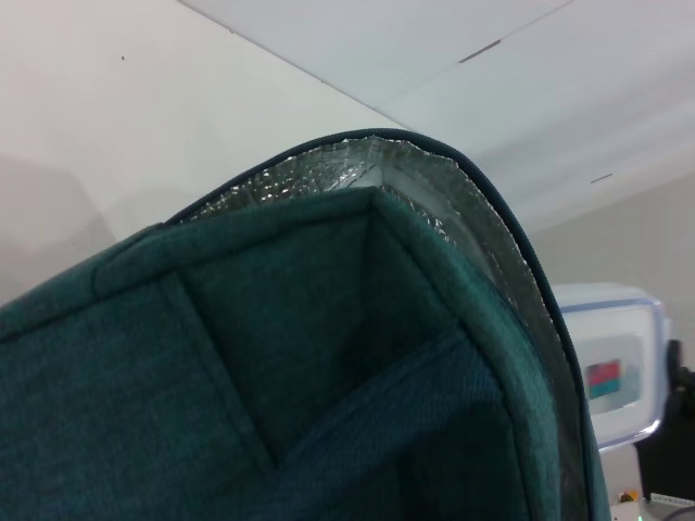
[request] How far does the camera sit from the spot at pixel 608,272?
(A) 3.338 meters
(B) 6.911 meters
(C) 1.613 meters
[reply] C
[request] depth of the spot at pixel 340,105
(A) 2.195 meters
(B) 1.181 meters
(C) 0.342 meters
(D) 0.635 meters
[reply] D
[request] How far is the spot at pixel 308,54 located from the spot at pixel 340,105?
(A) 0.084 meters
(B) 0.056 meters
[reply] A
